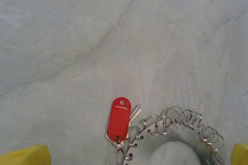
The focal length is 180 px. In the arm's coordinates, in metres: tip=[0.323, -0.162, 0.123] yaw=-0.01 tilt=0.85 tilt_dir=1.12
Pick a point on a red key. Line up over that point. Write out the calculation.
Red key: pixel (119, 118)
Going straight down, the gripper lands at: (94, 146)
Gap right in the picture ≈ 0.024 m
Gap up in the picture ≈ 0.029 m
Picture right, in the arm's axes = (cos(yaw), sin(yaw)) = (cos(-0.01), sin(-0.01)) = (1.000, -0.010)
Picture up, in the arm's axes = (-sin(yaw), cos(yaw)) = (0.010, 1.000)
Move = gap right × picture right + gap up × picture up = 0.024 × (1.000, -0.010) + 0.029 × (0.010, 1.000) = (0.024, 0.029) m
New position = tip + move = (0.323, -0.162) + (0.024, 0.029) = (0.347, -0.133) m
Length of the move = √(0.024² + 0.029²) = 0.038 m
Lined up already (within 0.02 m)? 0.038 ≥ 0.02, so no
